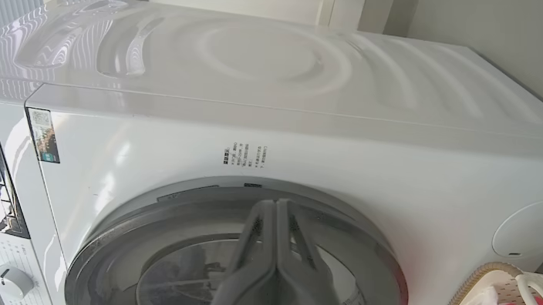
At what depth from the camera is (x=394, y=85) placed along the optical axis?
0.571 m

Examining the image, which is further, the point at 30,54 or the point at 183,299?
the point at 183,299

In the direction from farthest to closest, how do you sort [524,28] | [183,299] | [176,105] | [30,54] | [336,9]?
1. [336,9]
2. [524,28]
3. [183,299]
4. [30,54]
5. [176,105]

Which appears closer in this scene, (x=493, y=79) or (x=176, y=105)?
(x=176, y=105)

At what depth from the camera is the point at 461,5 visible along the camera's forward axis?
2.924 ft

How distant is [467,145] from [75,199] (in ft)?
1.532

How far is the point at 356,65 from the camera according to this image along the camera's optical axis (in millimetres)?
625

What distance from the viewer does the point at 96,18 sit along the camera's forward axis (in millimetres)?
663

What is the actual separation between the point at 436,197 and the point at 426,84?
0.672 ft

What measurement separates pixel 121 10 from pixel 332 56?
39.6 centimetres

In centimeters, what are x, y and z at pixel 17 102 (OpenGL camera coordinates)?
(-26.9, 5.3, -39.6)

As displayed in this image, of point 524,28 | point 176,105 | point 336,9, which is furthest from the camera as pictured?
point 336,9

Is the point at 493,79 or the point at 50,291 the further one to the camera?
the point at 493,79

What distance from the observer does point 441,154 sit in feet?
1.421

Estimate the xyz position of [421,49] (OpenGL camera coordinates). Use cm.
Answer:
(28.7, 19.8, -75.5)

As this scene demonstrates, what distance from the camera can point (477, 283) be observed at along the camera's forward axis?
0.528 metres

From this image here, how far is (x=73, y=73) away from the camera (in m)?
0.469

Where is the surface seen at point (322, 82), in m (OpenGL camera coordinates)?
(0.069, 0.100, -0.548)

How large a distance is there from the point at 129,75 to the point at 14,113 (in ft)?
0.460

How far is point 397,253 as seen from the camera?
0.518 metres

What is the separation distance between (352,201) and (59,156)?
34.5 cm

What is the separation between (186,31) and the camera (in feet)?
2.205

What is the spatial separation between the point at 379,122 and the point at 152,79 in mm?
286
